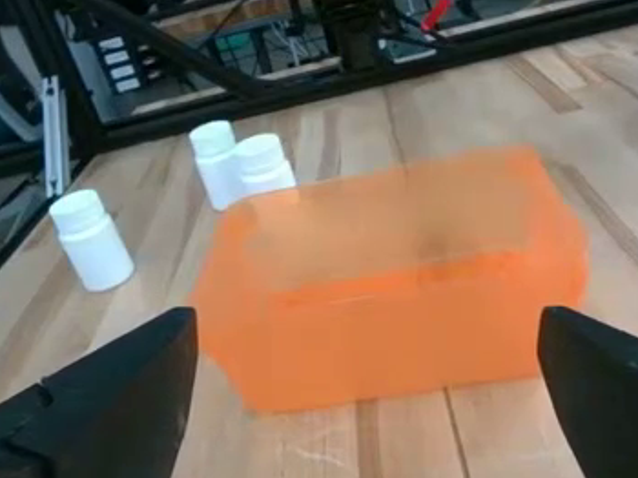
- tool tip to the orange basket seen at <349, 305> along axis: 133 mm
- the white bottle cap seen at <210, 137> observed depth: 496 mm
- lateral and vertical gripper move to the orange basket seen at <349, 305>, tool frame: left 1 mm, down 60 mm
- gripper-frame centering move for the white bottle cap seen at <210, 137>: left 109 mm, down 38 mm
